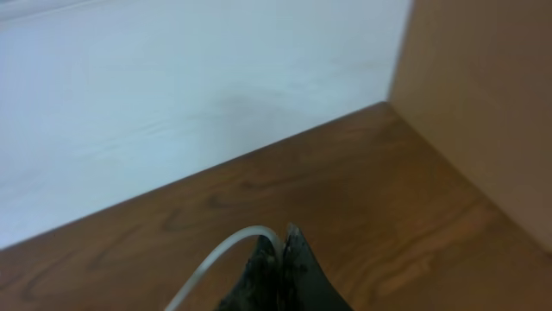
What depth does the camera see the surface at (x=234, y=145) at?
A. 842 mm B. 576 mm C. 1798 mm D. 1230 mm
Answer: B
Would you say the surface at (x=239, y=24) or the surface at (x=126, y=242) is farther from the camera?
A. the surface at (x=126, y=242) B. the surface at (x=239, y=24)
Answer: A
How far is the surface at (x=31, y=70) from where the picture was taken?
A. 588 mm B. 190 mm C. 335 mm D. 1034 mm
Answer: C
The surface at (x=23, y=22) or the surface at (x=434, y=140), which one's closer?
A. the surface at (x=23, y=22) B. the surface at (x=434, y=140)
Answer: A
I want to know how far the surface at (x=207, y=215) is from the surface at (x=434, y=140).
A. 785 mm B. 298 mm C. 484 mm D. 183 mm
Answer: C
